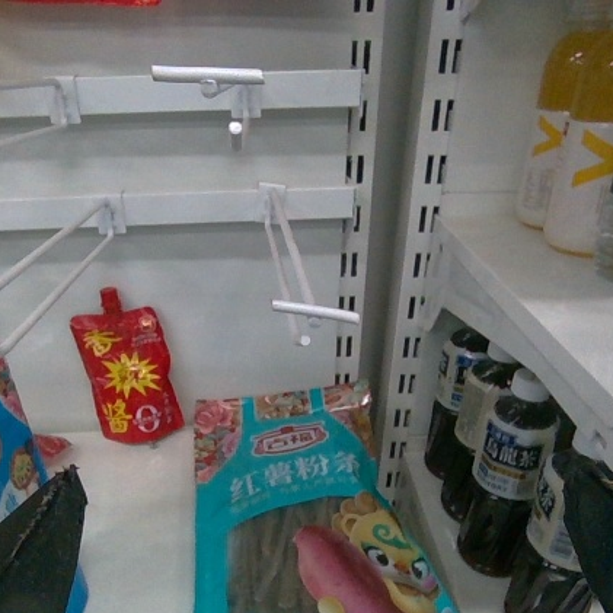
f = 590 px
- Work out how much the end effector should move sideways and vertically to point at the teal snack bag.
A. right: 4 cm / up: 29 cm
B. left: 4 cm / up: 29 cm
C. left: 4 cm / down: 29 cm
D. right: 4 cm / down: 29 cm
- D
- Give the along-axis distance from the fingertip plane to the teal snack bag.
A. 43 cm
B. 21 cm
- B
